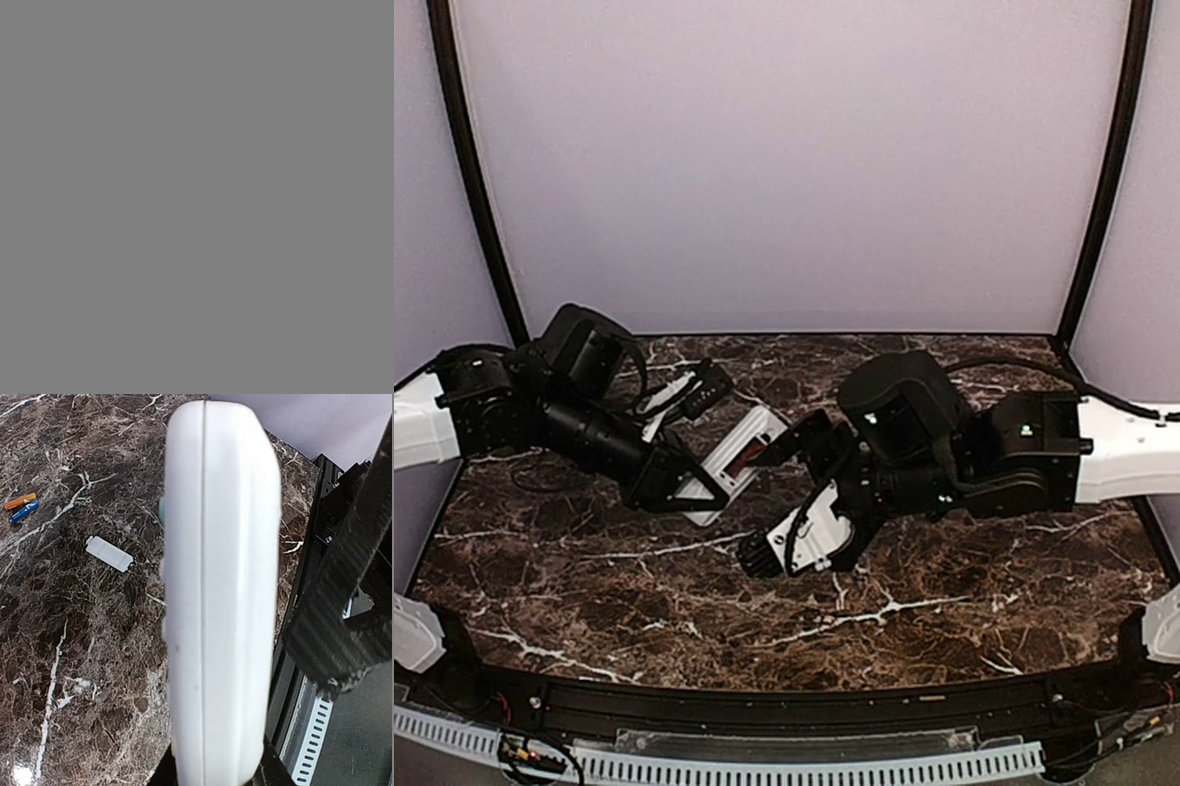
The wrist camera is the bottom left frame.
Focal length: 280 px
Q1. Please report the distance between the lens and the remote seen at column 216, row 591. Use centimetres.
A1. 4

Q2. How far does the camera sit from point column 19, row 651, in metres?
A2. 0.25

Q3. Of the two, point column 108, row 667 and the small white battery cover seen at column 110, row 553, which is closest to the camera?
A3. point column 108, row 667

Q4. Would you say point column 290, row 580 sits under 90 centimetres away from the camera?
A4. yep

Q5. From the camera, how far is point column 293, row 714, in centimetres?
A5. 33

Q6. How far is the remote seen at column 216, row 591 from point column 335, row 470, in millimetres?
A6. 736

